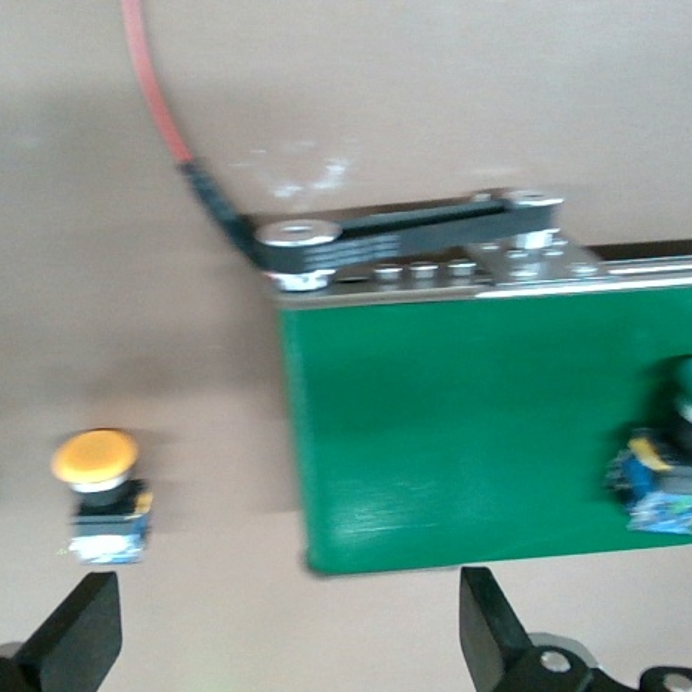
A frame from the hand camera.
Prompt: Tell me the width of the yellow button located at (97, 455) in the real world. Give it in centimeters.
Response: Close to 4.3 cm.

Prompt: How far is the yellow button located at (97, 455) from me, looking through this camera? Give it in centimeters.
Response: About 30.9 cm from the camera.

